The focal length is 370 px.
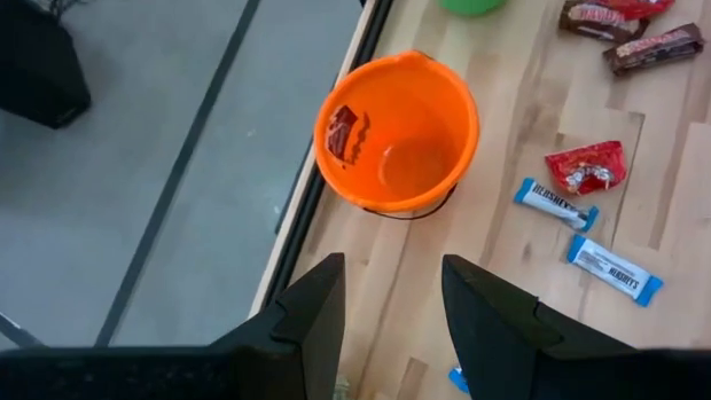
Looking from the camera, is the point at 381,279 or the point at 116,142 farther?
the point at 116,142

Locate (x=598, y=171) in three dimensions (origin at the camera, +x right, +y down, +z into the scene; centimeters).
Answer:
(27.7, -3.3, 41.8)

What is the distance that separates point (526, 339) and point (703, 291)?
46.2 cm

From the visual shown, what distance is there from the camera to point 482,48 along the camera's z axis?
1.667ft

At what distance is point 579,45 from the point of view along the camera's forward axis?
47.0 cm

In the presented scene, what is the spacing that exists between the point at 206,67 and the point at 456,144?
1.67 metres

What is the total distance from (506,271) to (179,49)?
1959 millimetres

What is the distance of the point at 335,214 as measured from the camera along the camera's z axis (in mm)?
514

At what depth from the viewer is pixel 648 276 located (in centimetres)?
38.3

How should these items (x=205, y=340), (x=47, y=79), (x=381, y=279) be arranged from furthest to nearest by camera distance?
(x=47, y=79)
(x=205, y=340)
(x=381, y=279)

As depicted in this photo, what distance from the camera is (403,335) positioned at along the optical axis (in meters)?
0.45

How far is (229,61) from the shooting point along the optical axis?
174.4 centimetres

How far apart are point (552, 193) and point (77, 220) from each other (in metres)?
2.09

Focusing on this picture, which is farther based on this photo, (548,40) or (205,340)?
(205,340)

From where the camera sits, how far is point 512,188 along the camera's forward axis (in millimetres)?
454

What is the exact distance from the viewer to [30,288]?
5.854 ft

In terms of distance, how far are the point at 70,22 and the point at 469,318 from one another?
9.343 feet

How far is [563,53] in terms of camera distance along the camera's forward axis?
0.47m

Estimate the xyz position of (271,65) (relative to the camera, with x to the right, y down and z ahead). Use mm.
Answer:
(-375, -598, 1666)

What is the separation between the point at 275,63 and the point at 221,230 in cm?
77.1

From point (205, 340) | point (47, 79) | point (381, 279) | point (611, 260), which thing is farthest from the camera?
point (47, 79)

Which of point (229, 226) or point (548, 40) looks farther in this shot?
point (229, 226)

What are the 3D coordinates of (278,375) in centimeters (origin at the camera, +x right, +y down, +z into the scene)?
(-1.0, 2.2, 4.6)
